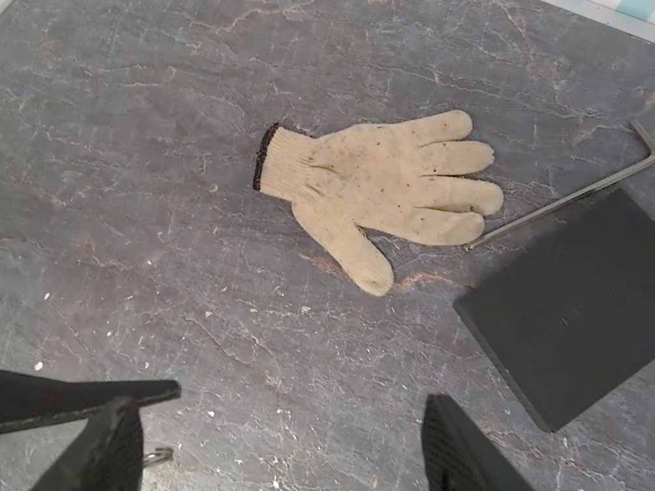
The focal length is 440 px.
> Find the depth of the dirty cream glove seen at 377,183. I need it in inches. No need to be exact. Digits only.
16
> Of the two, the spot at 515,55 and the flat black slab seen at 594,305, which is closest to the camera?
flat black slab seen at 594,305
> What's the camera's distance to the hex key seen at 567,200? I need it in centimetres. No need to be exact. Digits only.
40
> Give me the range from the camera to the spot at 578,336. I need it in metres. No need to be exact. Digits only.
0.35
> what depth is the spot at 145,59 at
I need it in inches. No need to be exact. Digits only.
18
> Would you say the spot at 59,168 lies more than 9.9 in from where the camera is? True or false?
True
